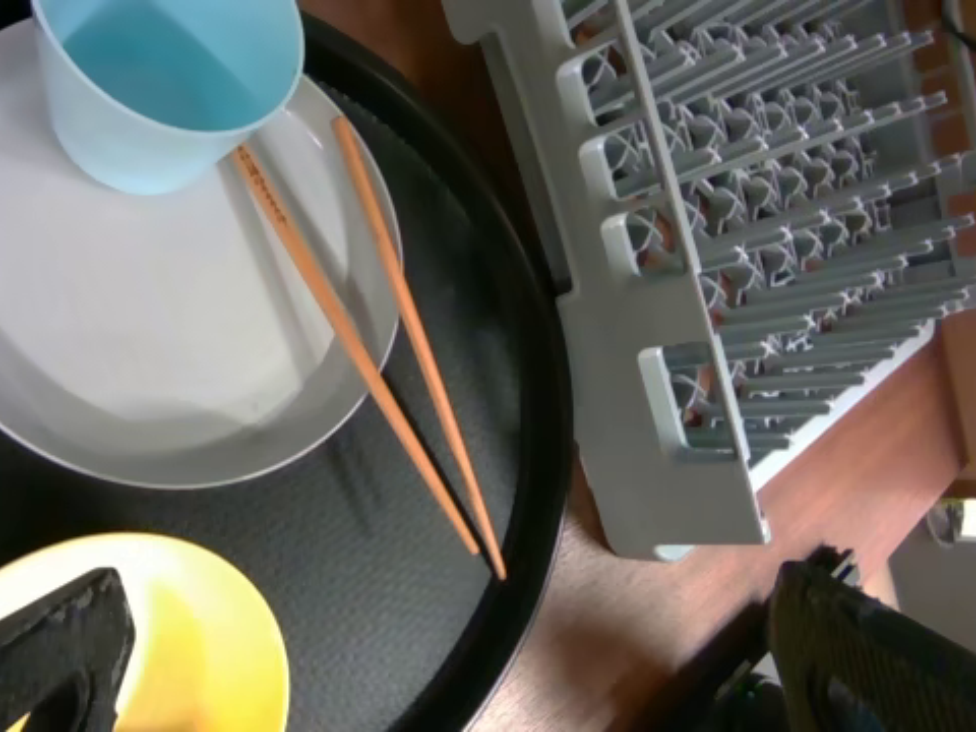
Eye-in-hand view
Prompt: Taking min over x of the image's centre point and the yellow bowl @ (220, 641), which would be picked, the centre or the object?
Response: the object

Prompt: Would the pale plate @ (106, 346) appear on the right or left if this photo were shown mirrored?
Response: right

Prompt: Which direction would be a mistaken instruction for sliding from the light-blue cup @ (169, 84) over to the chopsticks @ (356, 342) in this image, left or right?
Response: left

